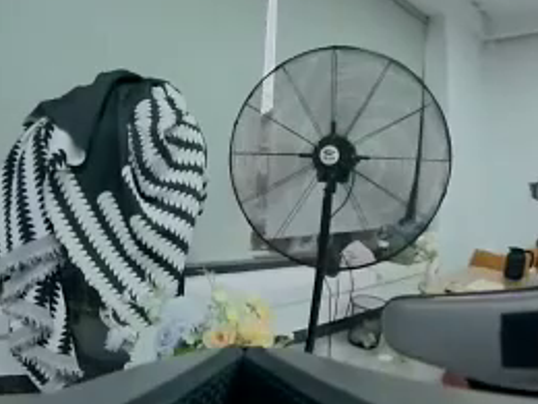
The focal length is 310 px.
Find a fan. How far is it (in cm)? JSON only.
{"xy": [340, 141], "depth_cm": 101.1}
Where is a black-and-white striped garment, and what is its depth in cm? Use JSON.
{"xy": [118, 216], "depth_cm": 73.2}
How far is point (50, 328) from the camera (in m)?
0.637
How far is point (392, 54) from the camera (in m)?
2.108
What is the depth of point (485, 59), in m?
2.516
